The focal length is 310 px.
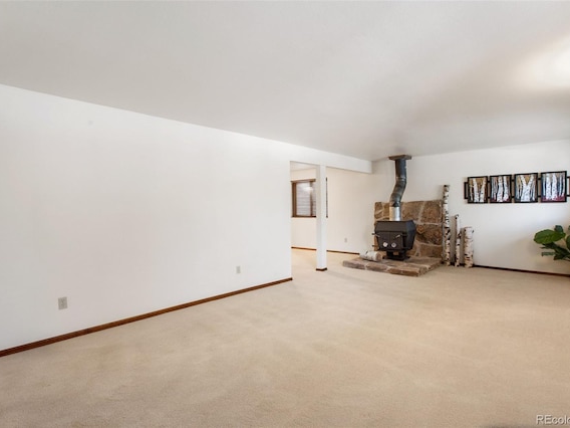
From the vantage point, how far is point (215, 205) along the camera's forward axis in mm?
4129

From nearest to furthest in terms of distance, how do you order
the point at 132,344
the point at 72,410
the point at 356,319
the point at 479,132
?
1. the point at 72,410
2. the point at 132,344
3. the point at 356,319
4. the point at 479,132

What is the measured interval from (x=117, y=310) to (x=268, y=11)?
10.2 feet

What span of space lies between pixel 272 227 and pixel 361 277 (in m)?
1.73

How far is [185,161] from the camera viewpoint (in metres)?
3.82

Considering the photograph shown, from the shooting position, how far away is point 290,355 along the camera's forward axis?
255cm

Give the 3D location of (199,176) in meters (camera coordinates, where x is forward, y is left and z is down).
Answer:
(3.95, 1.10, -0.48)

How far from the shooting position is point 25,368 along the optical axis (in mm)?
2380

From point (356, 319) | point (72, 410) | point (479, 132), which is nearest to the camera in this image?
point (72, 410)

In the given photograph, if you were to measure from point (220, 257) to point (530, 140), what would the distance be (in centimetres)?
537

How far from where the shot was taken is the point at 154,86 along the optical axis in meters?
2.72

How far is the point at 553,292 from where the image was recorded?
425cm

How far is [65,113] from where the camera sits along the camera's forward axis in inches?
116

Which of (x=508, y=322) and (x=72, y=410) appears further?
(x=508, y=322)

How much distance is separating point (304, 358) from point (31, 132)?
3.08 meters

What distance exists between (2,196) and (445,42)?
3630mm

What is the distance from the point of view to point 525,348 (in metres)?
2.63

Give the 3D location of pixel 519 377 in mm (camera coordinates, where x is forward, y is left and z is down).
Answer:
(2192, -1624, 1132)

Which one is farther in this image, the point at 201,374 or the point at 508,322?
the point at 508,322

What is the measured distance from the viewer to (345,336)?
2904 mm

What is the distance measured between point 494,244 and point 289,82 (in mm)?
5302

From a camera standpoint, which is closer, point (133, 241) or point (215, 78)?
point (215, 78)

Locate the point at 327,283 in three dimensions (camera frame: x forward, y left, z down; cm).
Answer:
(488, -66, 109)
